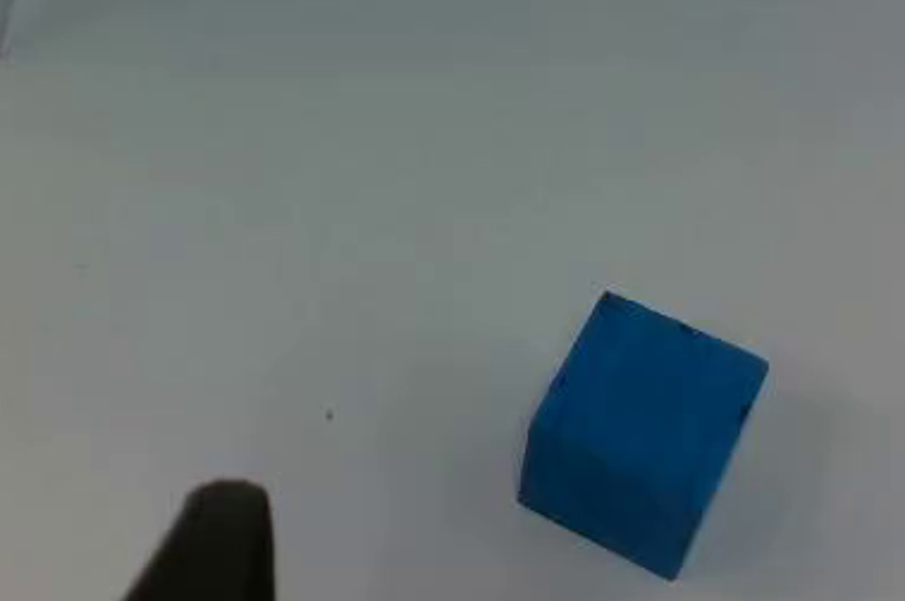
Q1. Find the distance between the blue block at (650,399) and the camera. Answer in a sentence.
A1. The depth at the blue block at (650,399) is 38.8 cm.

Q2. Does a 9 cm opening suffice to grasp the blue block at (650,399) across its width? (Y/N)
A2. Y

